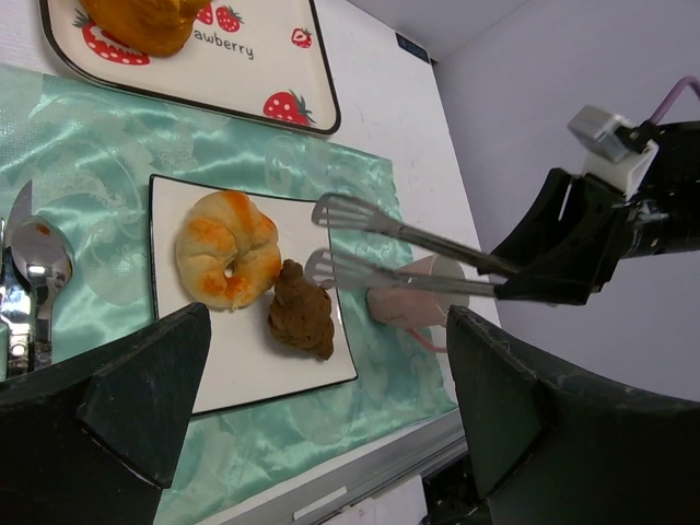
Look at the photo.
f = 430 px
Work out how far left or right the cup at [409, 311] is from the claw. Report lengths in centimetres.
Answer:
8.5 right
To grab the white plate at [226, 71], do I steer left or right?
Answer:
left
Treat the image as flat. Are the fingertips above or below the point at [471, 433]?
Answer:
above
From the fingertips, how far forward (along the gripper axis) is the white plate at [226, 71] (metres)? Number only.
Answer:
0.409
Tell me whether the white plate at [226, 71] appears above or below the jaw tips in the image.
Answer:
above
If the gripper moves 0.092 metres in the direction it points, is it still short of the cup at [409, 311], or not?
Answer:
yes
